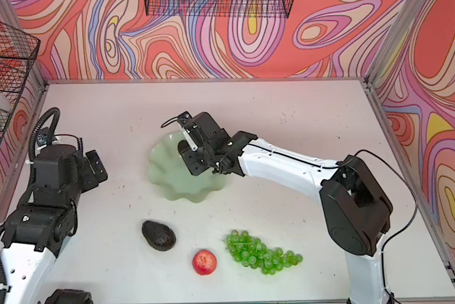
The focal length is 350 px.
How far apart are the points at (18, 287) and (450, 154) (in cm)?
100.8
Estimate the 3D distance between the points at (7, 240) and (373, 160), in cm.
55.8
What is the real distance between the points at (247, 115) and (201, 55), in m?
0.269
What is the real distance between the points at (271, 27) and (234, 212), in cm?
59.8
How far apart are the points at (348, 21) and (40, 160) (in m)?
1.006
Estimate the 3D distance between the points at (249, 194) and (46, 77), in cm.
82.7
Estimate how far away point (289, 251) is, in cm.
85.6
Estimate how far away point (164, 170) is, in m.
0.987
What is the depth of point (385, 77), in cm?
121.8
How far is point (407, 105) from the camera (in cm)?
108.8
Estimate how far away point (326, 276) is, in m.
0.834
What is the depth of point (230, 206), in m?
0.938
